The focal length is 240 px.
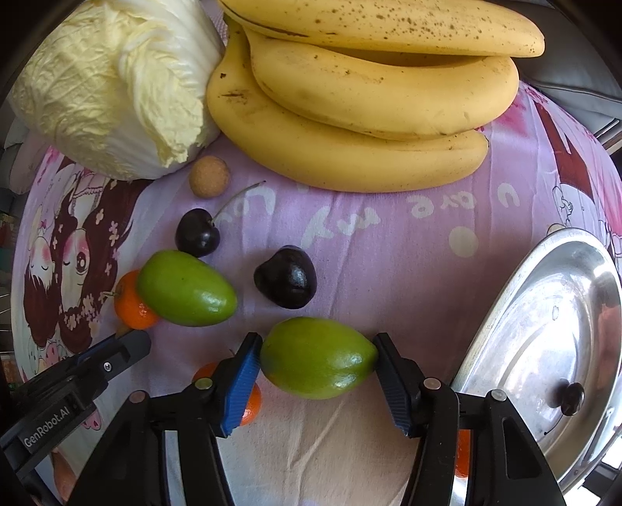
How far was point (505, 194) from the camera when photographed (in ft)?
0.38

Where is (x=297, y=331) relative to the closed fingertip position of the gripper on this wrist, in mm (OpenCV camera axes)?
(-8, -12, -30)

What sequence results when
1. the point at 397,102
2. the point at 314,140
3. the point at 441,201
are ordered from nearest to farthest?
1. the point at 397,102
2. the point at 314,140
3. the point at 441,201

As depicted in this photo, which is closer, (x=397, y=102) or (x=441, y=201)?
(x=397, y=102)

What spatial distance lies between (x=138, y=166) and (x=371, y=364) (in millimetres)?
158

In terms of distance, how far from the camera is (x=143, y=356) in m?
0.12

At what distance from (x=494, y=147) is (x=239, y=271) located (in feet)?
0.64

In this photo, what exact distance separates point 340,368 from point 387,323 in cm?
3.7

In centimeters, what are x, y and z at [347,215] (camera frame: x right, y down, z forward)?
(1.7, -3.2, 12.5)

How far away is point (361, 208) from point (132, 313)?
144mm

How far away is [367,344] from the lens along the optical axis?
10.3cm

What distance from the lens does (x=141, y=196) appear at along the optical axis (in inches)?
5.48

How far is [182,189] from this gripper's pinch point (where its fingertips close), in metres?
0.13

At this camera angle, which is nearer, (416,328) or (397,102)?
(397,102)

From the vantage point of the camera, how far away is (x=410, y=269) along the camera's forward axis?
0.12 m

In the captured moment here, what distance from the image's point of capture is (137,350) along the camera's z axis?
0.12 m

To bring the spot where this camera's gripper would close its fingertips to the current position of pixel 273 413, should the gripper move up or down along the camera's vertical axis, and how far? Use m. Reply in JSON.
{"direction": "down", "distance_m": 0.042}

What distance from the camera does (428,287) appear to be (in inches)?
4.56

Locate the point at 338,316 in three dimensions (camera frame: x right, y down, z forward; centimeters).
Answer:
(1.2, 2.1, 11.9)

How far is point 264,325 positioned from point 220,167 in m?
0.09

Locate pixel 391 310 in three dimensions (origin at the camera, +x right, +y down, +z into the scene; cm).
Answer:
(3.9, 1.8, 11.7)

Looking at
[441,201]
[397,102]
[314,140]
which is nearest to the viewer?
[397,102]

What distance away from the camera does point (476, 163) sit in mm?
111

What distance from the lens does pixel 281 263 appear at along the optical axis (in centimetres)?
10.6

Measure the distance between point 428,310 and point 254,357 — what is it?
3.54 inches

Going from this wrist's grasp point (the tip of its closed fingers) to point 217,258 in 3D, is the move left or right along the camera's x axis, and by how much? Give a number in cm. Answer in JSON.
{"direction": "left", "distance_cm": 5.7}
